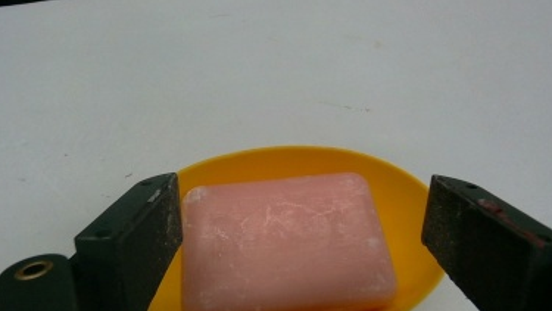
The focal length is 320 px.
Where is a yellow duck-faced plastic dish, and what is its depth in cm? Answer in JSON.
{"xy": [290, 161], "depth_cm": 13.7}
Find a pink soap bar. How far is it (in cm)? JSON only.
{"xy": [284, 248], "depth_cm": 11.5}
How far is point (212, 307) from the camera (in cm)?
10.7
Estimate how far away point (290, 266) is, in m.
0.112
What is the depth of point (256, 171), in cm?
13.7
